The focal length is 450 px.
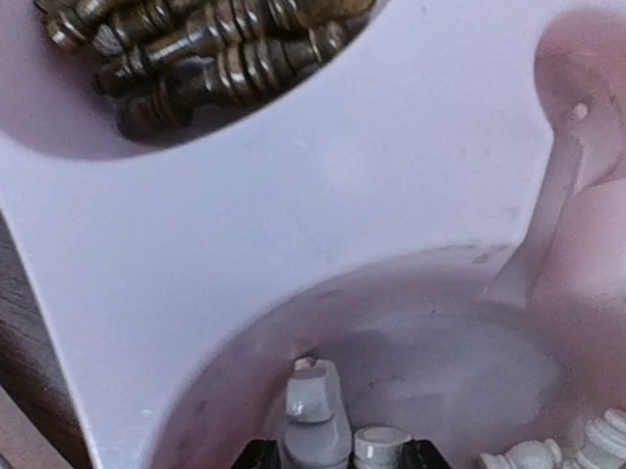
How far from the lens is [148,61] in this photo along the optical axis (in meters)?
0.11

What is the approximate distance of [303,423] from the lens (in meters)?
0.09

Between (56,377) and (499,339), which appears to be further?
(56,377)

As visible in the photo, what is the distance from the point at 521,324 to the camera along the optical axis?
10.3 centimetres

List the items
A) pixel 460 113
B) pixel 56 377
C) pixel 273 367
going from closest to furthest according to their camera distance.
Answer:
pixel 460 113 < pixel 273 367 < pixel 56 377

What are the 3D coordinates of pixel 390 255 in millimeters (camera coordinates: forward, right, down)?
(71, 12, 3)

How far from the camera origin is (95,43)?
11.5 centimetres

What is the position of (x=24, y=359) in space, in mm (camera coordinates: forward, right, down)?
(131, -100, 44)

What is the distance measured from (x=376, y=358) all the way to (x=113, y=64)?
107 millimetres

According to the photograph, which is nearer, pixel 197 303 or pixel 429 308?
pixel 197 303

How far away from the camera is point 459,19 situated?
0.233 feet

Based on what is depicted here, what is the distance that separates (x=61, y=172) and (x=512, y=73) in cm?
8.4

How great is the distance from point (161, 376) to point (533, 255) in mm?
81

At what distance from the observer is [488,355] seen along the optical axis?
0.10 meters

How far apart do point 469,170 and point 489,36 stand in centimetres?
2.5

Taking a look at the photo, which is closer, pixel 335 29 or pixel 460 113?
pixel 460 113

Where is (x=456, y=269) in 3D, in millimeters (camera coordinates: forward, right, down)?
(80, 26, 6)

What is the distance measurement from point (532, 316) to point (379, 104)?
0.07m

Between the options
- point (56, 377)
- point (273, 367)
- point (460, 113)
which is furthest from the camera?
point (56, 377)

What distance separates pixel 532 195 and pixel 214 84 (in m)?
0.08

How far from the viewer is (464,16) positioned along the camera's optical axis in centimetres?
7.1

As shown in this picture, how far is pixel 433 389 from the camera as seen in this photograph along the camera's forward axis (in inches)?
4.11

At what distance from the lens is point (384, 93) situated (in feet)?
0.23
